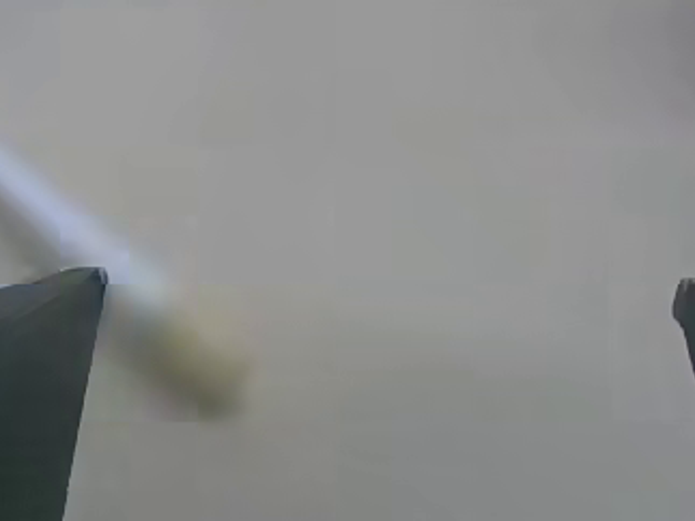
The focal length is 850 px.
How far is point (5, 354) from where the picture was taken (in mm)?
73

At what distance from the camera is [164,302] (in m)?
0.176

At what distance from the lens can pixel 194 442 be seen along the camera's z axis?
0.496ft

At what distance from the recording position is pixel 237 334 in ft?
0.560

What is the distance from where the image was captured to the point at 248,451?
0.150 m

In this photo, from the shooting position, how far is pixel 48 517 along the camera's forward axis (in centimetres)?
8.2

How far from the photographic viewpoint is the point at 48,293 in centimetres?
8.8

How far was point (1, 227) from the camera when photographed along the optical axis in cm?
19.5
